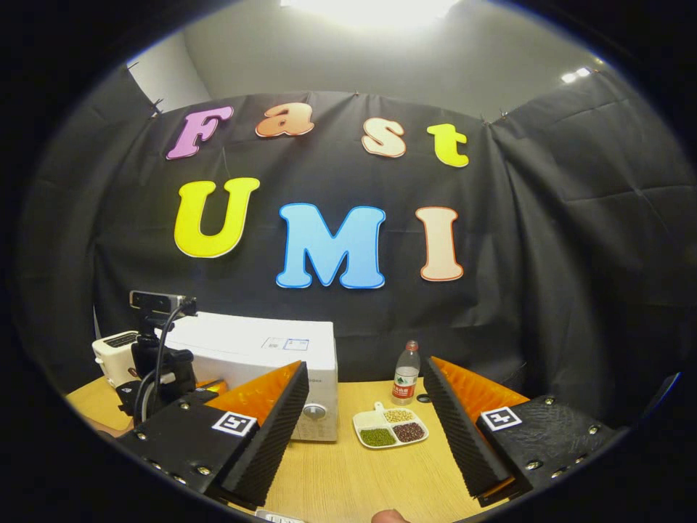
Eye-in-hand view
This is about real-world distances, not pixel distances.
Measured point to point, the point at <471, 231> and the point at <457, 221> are 7.0 cm apart.
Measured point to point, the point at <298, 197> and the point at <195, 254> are 41.3 cm apart.
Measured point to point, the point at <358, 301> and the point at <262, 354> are 40.8 cm apart.
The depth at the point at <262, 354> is 36.4 cm.
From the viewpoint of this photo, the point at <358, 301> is 72.5 cm away.
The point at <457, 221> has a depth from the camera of 78.7 cm.
